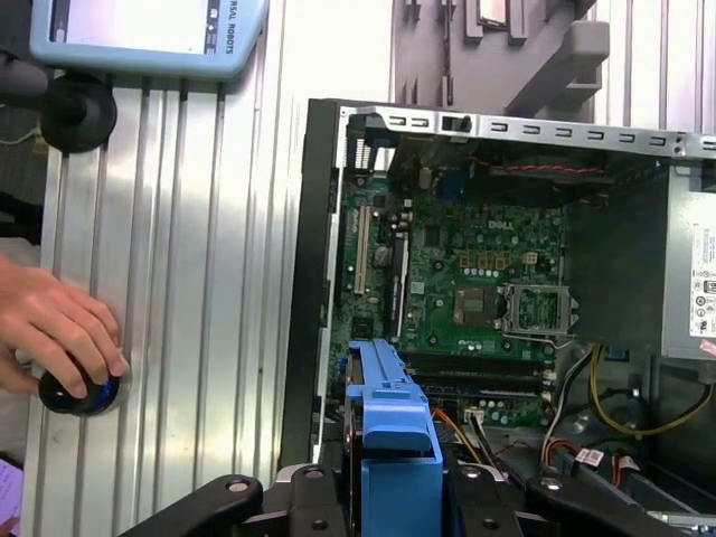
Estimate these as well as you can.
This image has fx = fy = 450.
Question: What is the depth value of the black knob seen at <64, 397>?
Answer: around 39.9 cm

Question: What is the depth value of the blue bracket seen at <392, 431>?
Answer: around 11.9 cm

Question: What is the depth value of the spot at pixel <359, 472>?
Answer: around 12.5 cm

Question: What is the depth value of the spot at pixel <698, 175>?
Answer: around 31.2 cm

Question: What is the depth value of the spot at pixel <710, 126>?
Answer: around 48.1 cm

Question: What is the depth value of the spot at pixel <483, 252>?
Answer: around 44.8 cm

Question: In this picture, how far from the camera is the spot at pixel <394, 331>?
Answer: around 37.4 cm

